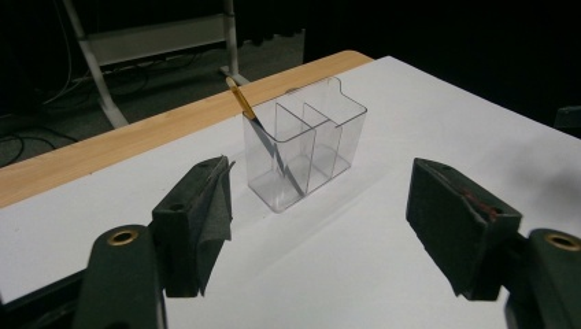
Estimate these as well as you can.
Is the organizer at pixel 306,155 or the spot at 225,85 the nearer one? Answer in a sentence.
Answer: Checking the organizer at pixel 306,155 against the spot at 225,85, the one with less depth is the organizer at pixel 306,155.
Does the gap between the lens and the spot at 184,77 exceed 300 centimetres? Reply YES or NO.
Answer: NO.
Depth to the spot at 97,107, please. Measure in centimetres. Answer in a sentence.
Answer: Looking through the camera, the spot at 97,107 is about 161.3 centimetres away.
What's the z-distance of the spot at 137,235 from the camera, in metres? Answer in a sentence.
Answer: The camera is separated from the spot at 137,235 by 0.068 metres.
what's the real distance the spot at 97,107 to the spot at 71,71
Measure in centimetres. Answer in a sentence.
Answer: The vector from the spot at 97,107 to the spot at 71,71 has a length of 20.7 centimetres.
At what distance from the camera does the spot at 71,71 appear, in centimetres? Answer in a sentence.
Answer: The camera is separated from the spot at 71,71 by 153.8 centimetres.
